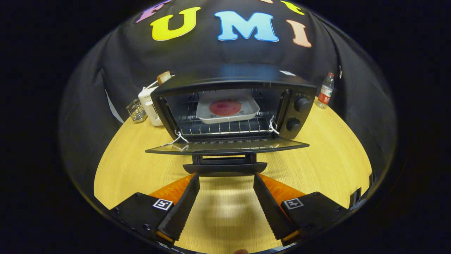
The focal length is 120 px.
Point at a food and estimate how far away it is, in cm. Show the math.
Pixel: (226, 107)
Edges: (209, 107), (241, 107)
Apparent size = 241 − 209 = 32 px
Real size ≈ 8.3 cm
Depth = focal length × real size / apparent size = 120 × 8.3 / 32 = 31.1 cm
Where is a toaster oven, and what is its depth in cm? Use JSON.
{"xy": [266, 128], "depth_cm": 24.9}
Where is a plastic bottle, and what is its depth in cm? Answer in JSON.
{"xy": [321, 102], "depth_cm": 39.1}
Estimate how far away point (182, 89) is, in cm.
16.7
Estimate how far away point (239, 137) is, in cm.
25.1
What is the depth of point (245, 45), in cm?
46.5
